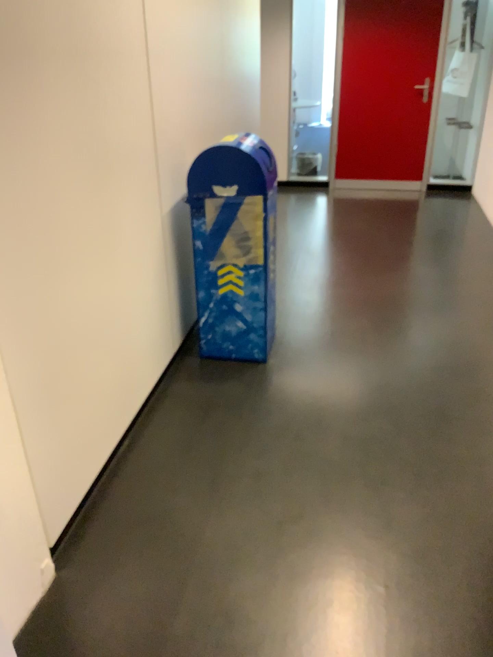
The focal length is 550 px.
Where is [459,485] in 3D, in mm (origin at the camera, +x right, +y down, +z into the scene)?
(800, 612, 2068)

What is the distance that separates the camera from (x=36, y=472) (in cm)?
161

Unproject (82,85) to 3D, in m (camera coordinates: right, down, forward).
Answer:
(-0.50, -0.72, 1.70)

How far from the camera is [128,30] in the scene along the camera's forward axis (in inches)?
78.5

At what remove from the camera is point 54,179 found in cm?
157

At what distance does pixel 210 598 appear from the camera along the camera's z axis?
65.3 inches

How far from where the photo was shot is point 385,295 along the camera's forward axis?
362cm

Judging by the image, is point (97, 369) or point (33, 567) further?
point (97, 369)

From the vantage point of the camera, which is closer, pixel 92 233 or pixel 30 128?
pixel 30 128

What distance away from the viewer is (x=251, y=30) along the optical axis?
4039 mm

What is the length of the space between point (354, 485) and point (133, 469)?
851 mm

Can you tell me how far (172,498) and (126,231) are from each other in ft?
3.31

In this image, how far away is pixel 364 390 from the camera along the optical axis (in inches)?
104

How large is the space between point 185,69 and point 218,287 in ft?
3.42

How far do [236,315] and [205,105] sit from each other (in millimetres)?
1156

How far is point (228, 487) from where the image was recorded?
207 cm

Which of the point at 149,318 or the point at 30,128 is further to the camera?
the point at 149,318

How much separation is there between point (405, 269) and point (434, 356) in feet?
4.14

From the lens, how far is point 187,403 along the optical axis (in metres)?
2.58

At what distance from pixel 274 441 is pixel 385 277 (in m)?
1.97

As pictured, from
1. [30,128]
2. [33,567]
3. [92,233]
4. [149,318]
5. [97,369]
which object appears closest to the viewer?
[30,128]

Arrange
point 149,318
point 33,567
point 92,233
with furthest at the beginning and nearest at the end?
point 149,318
point 92,233
point 33,567

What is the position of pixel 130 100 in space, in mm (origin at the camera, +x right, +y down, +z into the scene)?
(-426, -823, 2059)
